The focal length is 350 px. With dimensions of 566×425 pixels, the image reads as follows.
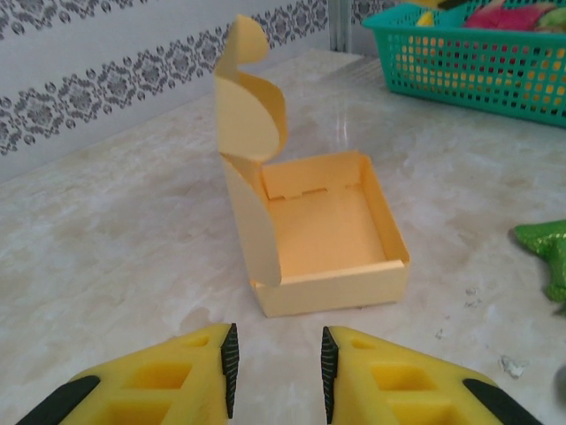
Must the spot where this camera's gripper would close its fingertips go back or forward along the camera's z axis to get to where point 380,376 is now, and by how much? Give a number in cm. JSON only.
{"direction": "back", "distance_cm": 2.3}

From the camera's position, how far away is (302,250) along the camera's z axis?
0.311 m

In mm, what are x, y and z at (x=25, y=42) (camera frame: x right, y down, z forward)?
(-334, -229, 456)

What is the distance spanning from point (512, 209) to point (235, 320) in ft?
0.864

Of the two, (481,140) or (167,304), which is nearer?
(167,304)

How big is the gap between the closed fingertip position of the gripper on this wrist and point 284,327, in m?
0.168

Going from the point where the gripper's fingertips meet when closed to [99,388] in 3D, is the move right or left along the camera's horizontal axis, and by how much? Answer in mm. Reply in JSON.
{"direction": "left", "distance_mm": 32}

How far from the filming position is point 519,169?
35.5 cm

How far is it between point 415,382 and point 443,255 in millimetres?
240

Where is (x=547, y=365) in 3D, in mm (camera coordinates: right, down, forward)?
(163, 90, 208)

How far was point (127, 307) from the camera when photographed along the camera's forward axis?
0.951 feet

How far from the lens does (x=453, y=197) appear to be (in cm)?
33.7

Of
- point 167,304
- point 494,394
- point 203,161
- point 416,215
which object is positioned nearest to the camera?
point 494,394

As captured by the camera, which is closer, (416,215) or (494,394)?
(494,394)

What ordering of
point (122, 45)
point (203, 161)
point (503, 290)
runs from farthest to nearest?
1. point (122, 45)
2. point (203, 161)
3. point (503, 290)

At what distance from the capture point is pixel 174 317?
275 millimetres

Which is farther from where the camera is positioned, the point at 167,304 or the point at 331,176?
the point at 331,176

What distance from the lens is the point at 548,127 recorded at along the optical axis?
40.5 centimetres

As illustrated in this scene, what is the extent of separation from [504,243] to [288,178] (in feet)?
0.656

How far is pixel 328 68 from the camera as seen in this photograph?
678 millimetres

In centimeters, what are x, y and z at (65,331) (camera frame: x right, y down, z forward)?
(-17.1, 9.4, 27.9)

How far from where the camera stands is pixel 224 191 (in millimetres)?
401

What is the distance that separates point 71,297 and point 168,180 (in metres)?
0.182

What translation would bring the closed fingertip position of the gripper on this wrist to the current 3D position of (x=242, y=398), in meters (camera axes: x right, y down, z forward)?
(-0.023, 0.082, 0.126)

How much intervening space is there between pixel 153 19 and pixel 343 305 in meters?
0.537

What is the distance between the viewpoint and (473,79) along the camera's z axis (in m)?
0.437

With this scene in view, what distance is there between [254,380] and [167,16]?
56.8cm
